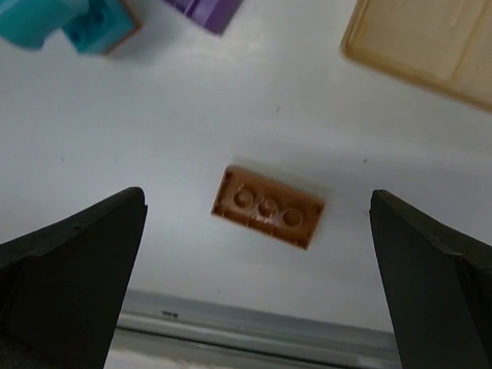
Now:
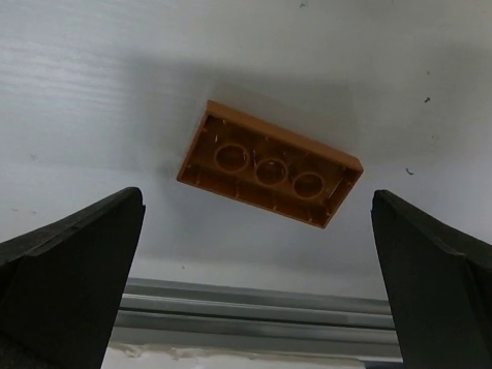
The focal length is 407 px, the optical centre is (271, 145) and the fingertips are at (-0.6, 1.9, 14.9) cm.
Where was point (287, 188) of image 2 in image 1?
[279, 219]
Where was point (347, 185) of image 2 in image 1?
[317, 217]
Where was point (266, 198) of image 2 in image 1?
[266, 227]
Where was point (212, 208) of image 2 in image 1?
[233, 237]
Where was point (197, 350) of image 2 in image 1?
out of view
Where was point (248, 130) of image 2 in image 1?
[253, 181]
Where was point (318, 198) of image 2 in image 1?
[300, 227]
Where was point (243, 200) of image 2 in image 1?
[251, 227]
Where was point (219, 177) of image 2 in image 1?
[236, 212]
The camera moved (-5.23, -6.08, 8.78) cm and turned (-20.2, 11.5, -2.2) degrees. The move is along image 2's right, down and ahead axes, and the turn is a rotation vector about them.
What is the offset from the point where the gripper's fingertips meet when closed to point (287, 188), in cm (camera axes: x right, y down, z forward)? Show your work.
In image 1: (279, 219)
Lens distortion: small
With the camera's turn undone = (279, 219) rotated by (20.2, -11.5, 2.2) degrees = (196, 72)
Parallax in y = 72 - 188 = -116 px
Pixels from centre = 72 - 145 = -73 px
Depth = (focal length × move down - pixels from centre × move ahead) / parallax = (407 × (-6.08) - (-73) × 8.78) / (-116) = (-2474.56 - (-640.94)) / (-116) = -1833.62 / (-116) = 15.8 cm
Right of the camera = (x - centre x) × depth / focal length = (287 - 271) × 15.8 / 407 = 0.6 cm
Down from the camera = (y - centre y) × depth / focal length = (188 - 145) × 15.8 / 407 = 1.7 cm
Offset = (right, down, depth) - fingertips = (0.6, 1.7, 15.8) - (-0.6, 1.9, 14.9) = (1.2, -0.2, 0.9) cm
Between the fingers? maybe
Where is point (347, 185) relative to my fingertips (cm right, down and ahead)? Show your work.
In image 1: (317, 217)
Lens distortion: small
With the camera's turn undone = (317, 217) rotated by (20.2, -11.5, 2.2) degrees = (234, 72)
Parallax in x = 234 - 347 = -113 px
Pixels from centre = 234 - 271 = -37 px
Depth = (focal length × move right - pixels from centre × move ahead) / parallax = (407 × (-5.23) - (-37) × 8.78) / (-113) = (-2128.61 - (-324.86)) / (-113) = -1803.75 / (-113) = 16.0 cm
Right of the camera = (x - centre x) × depth / focal length = (347 - 271) × 16.0 / 407 = 3.0 cm
Down from the camera = (y - centre y) × depth / focal length = (185 - 145) × 16.0 / 407 = 1.6 cm
Offset = (right, down, depth) - fingertips = (3.0, 1.6, 16.0) - (-0.6, 1.9, 14.9) = (3.6, -0.3, 1.1) cm
Between the fingers? maybe
